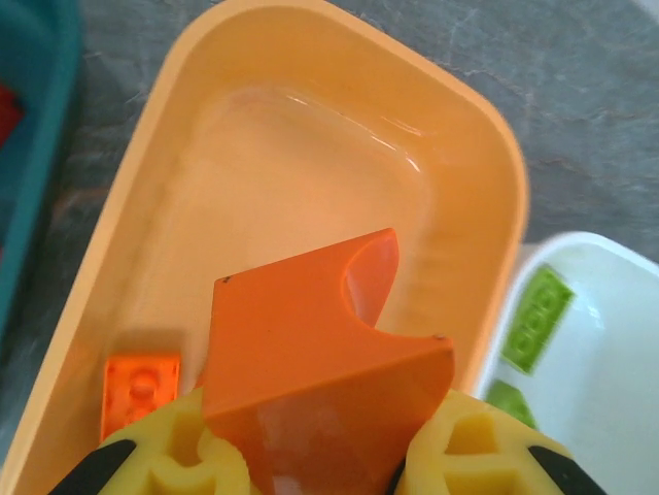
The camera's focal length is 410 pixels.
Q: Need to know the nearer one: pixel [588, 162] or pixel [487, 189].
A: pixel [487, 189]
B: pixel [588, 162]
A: A
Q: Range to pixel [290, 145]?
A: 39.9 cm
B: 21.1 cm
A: B
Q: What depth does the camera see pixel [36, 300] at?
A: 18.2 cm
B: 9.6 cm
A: A
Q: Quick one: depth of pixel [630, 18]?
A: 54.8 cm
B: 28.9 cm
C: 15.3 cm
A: B
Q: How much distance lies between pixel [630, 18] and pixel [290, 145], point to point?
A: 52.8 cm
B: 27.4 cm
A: B
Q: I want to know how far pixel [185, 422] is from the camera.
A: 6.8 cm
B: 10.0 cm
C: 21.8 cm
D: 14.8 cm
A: A
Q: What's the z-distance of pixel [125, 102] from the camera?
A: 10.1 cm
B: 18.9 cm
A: B
